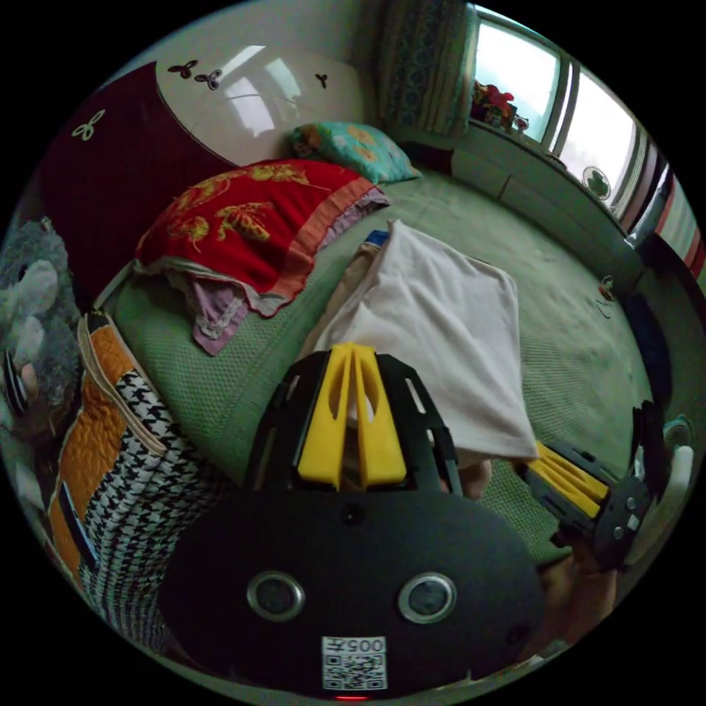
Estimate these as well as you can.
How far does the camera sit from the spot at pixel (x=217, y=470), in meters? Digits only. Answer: 0.312
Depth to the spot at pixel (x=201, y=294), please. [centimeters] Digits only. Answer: 26.0
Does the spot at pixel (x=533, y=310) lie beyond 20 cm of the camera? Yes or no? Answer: yes
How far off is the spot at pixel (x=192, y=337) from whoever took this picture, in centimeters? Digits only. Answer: 26.6
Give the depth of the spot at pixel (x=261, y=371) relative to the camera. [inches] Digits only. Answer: 10.4
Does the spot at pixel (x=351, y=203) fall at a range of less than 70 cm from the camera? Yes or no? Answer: yes
